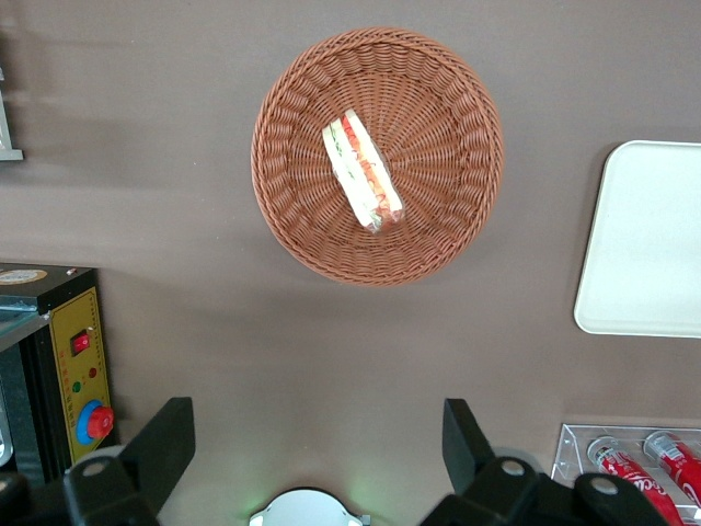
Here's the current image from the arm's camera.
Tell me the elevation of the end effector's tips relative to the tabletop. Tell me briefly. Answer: The tool tip's height over the tabletop is 42.1 centimeters.
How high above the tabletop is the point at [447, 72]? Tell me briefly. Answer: The point at [447, 72] is 4.8 centimeters above the tabletop.
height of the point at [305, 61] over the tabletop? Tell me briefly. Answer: The point at [305, 61] is 5.7 centimeters above the tabletop.
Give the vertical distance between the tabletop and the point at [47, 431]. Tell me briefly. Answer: Relative to the tabletop, the height of the point at [47, 431] is 13.7 centimeters.
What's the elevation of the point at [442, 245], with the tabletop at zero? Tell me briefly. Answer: Measured up from the tabletop, the point at [442, 245] is at 4.1 centimeters.
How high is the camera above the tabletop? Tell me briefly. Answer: The camera is 56.2 centimeters above the tabletop.
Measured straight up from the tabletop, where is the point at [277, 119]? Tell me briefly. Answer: The point at [277, 119] is 4.3 centimeters above the tabletop.
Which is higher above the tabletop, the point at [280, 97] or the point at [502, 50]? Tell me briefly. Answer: The one that's higher is the point at [280, 97].
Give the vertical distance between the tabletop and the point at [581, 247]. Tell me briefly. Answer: Relative to the tabletop, the height of the point at [581, 247] is 0.0 centimeters.
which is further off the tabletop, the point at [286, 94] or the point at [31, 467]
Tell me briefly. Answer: Of the point at [286, 94] and the point at [31, 467], the point at [31, 467] is higher.
